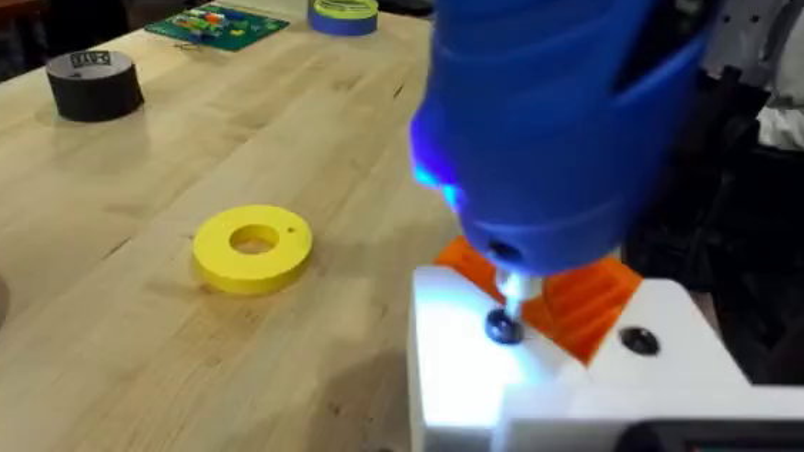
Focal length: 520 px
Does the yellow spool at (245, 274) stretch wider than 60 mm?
Yes
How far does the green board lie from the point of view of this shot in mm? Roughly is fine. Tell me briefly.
Around 845 mm.
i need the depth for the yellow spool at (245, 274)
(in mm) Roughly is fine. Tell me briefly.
The depth is 370 mm.
